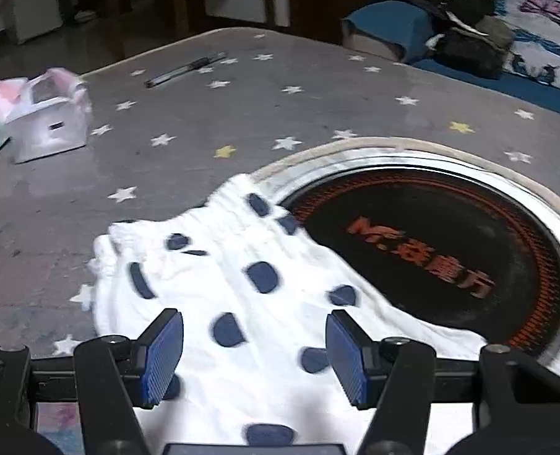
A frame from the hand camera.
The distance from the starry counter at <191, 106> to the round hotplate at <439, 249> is 33.9cm.
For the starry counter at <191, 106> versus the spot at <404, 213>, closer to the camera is the spot at <404, 213>.
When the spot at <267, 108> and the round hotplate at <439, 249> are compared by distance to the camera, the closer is the round hotplate at <439, 249>.
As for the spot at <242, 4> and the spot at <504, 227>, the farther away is the spot at <242, 4>.
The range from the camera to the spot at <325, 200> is 37.8cm.
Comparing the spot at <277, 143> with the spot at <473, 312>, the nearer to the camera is the spot at <473, 312>.
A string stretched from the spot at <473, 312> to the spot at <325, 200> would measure 15.5cm.
